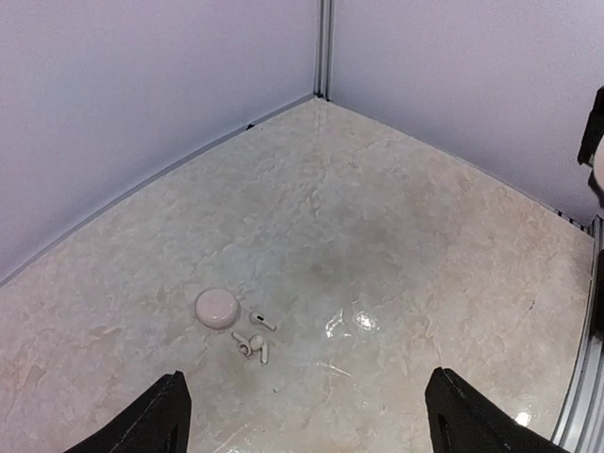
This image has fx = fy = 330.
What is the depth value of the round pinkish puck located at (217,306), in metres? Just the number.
0.364
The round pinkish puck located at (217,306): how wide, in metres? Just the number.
0.049
